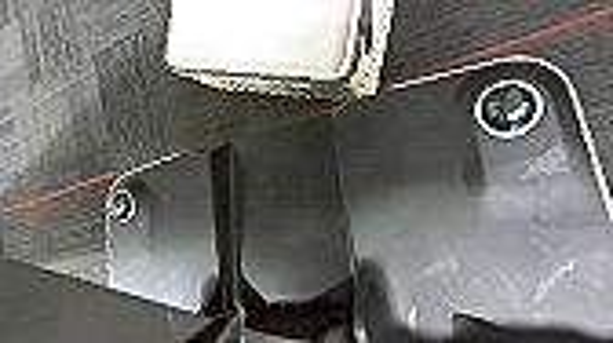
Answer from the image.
The depth of pixel [224, 220] is 19 inches.
Pixel [472, 38] appears at a camera distance of 22 inches.
Of the two, pixel [257, 23] and pixel [501, 209], the one nearest the camera is pixel [501, 209].
Between pixel [501, 209] and pixel [530, 136], the distance is 3 inches.
Pixel [523, 136] and pixel [603, 242] are 4 inches apart.
The camera is separated from pixel [523, 136] by 12 inches.
The distance from the camera to pixel [530, 136] comes out to 12 inches.
Pixel [603, 242] appears at a camera distance of 11 inches.
